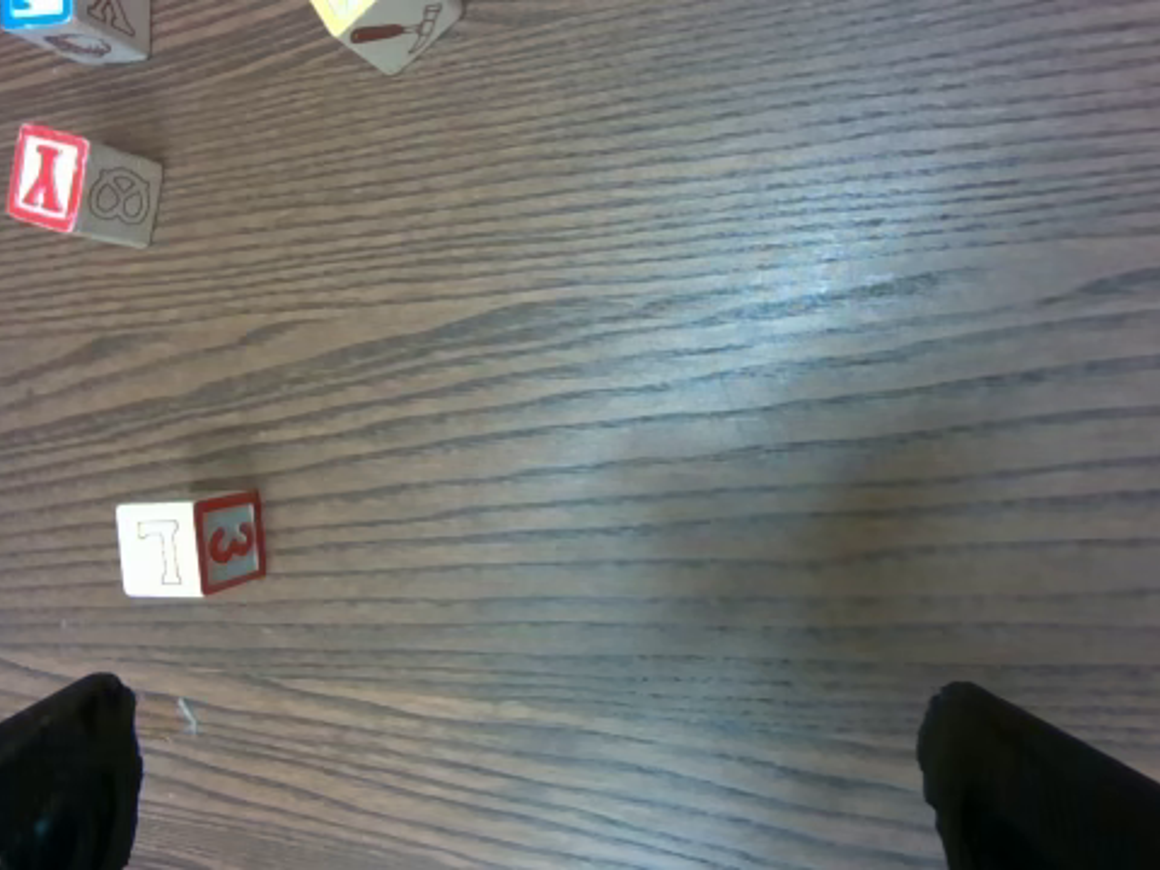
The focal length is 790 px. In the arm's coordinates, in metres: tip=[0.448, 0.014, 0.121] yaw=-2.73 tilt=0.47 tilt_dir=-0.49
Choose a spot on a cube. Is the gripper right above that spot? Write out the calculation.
Cube: at (194, 542)
Where the gripper would land: (690, 530)
Offset right in the picture ~ -0.143 m
Offset up in the picture ~ -0.008 m
Picture right, in the arm's axes = (cos(yaw), sin(yaw)) = (cos(-2.73), sin(-2.73)) = (-0.916, -0.400)
Picture up, in the arm's axes = (-sin(yaw), cos(yaw)) = (0.400, -0.916)
Move = offset right * picture right + offset up * picture up = -0.143 * (-0.916, -0.400) + (-0.008) * (0.400, -0.916) = (0.128, 0.065) m
New position = tip + move = (0.448, 0.014) + (0.128, 0.065) = (0.576, 0.079) m
Length of the move = sqrt(0.128**2 + 0.065**2) = 0.144 m
Lined up (within 0.02 m)? 0.144 >= 0.02, so no
